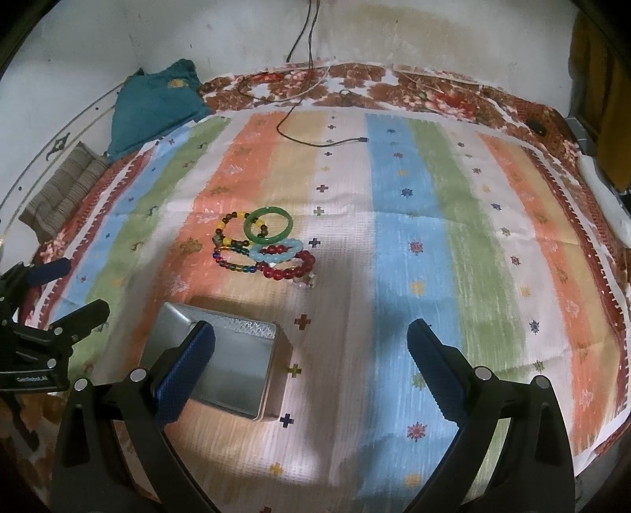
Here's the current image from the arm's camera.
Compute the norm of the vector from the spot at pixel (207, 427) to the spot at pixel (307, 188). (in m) approx 0.377 m
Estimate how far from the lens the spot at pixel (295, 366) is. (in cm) 24.4 cm from the camera.
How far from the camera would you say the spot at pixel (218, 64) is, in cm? I'd estimate 74.9 cm.
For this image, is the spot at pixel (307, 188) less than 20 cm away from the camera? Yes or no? no
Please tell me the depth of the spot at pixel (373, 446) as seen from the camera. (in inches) The camera is 7.2 in from the spot at pixel (373, 446).
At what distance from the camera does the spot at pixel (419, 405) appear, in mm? Estimated at 203 mm.
